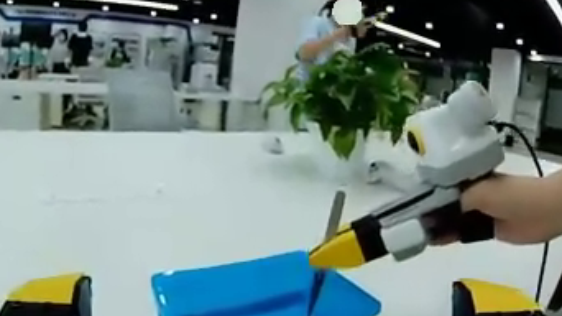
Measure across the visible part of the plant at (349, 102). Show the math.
Actual size ≈ 32.8 cm
Opposite edges: (292, 123), (414, 79)
Apparent size = √((414 − 292)² + (123 − 79)²) = 130 px
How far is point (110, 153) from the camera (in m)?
0.814
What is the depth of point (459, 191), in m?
0.238
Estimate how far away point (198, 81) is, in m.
3.688
